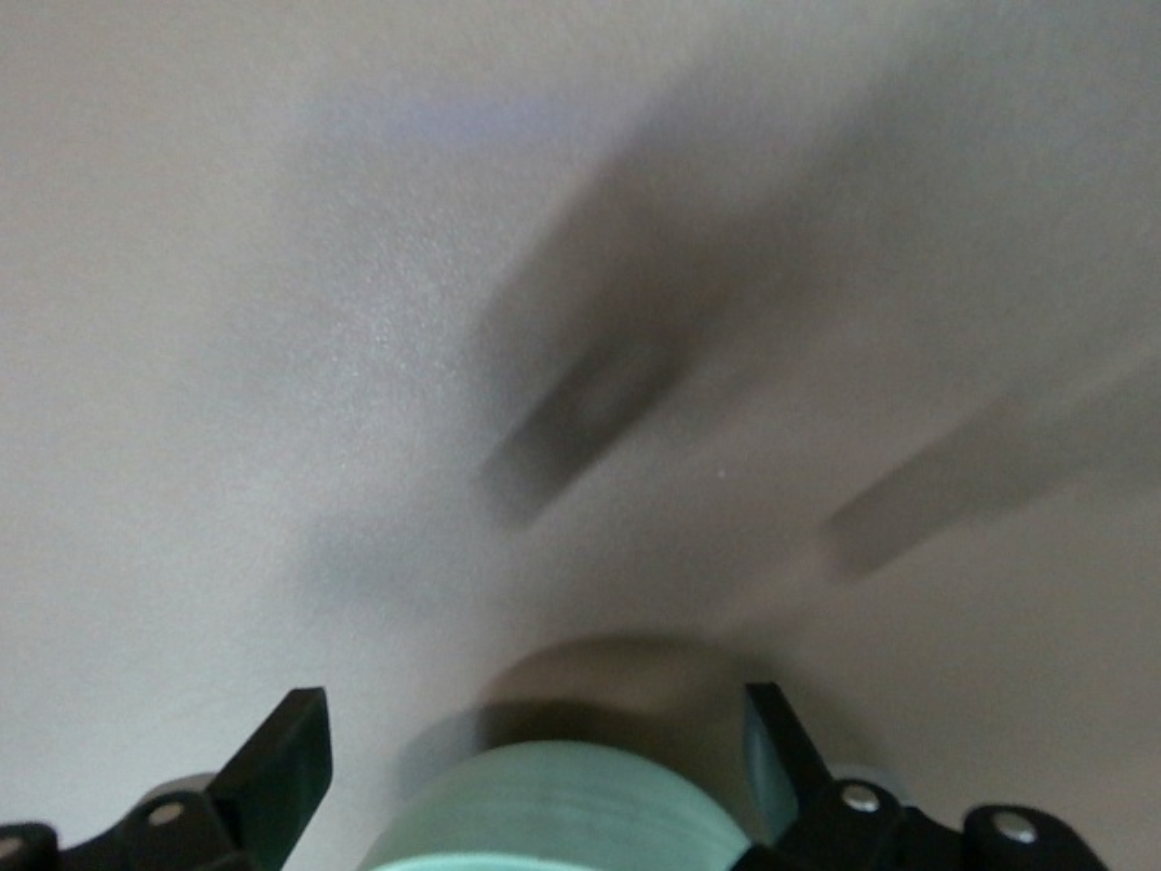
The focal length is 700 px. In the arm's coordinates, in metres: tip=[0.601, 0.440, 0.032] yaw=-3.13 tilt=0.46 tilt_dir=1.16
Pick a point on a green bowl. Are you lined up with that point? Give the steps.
Green bowl: pixel (541, 806)
Spot straight below the gripper: (571, 587)
Gap right in the image ≈ -0.001 m
Gap up in the image ≈ -0.045 m
Image right, in the arm's axes = (cos(yaw), sin(yaw)) = (cos(-3.13), sin(-3.13)) = (-1.000, -0.012)
Image up, in the arm's axes = (-sin(yaw), cos(yaw)) = (0.012, -1.000)
Move = gap right × image right + gap up × image up = -0.001 × (-1.000, -0.012) + (-0.045) × (0.012, -1.000) = (0.000, 0.045) m
Goal = tip + move = (0.601, 0.440) + (0.000, 0.045) = (0.601, 0.485) m
Distance to move = √(0.000² + 0.045²) = 0.045 m
Lined up (within 0.02 m)? 0.045 ≥ 0.02, so no
